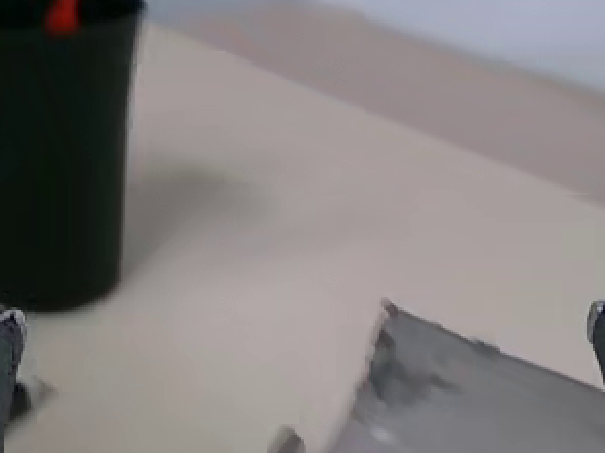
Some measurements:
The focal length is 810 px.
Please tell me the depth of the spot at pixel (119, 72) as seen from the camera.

It's roughly 0.286 m from the lens.

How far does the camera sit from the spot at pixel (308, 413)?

Roughly 0.272 m from the viewpoint.

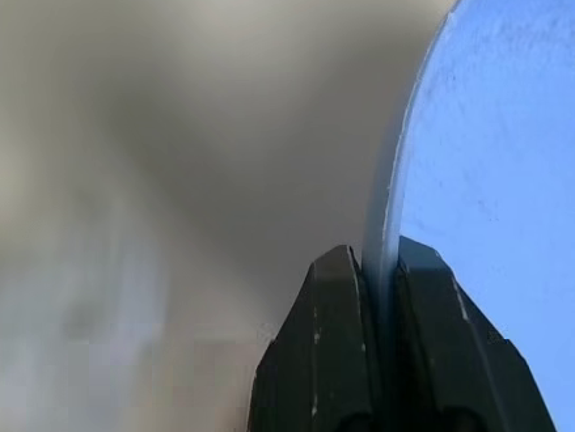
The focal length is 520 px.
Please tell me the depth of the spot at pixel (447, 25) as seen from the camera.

It's roughly 0.108 m from the lens.

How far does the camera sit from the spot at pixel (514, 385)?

Roughly 0.062 m from the viewpoint.

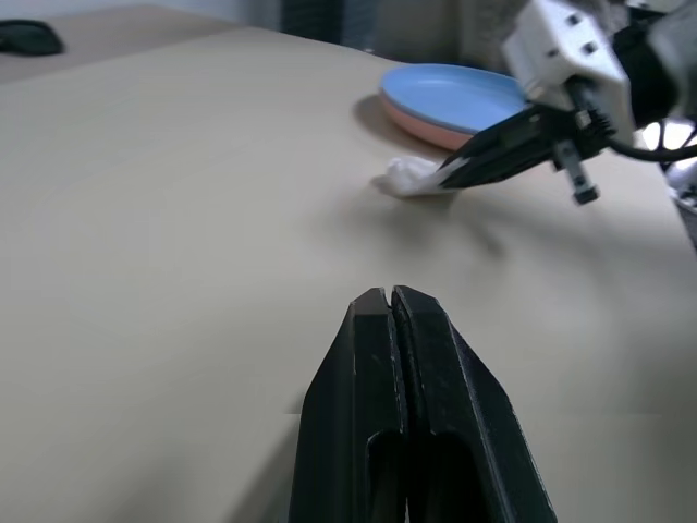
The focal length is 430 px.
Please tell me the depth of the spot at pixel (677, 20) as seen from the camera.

It's roughly 0.219 m from the lens.

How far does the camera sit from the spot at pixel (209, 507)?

Roughly 0.137 m from the viewpoint.

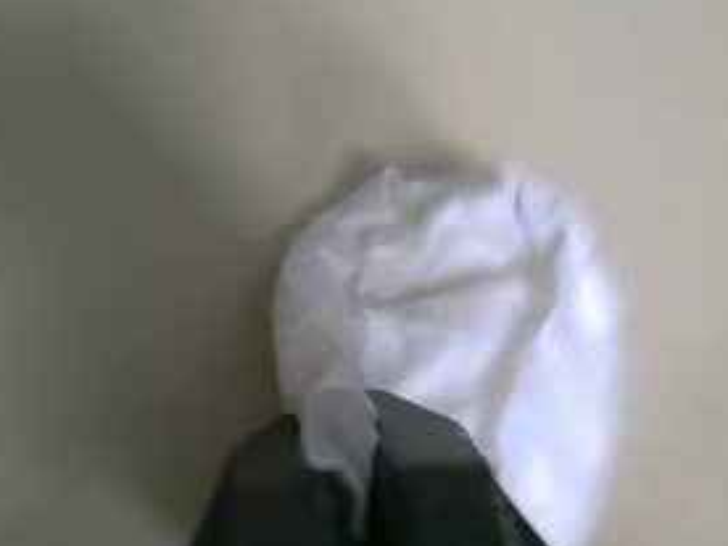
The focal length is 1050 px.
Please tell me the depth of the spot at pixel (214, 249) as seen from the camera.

It's roughly 0.117 m from the lens.

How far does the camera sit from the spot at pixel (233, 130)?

Roughly 0.122 m from the viewpoint.

